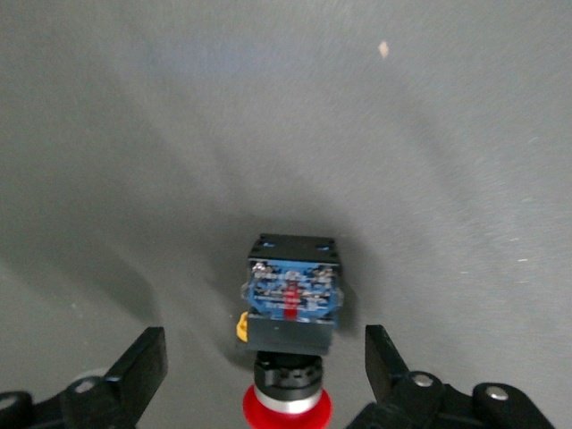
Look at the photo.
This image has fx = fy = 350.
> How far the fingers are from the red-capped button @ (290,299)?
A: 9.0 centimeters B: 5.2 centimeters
B
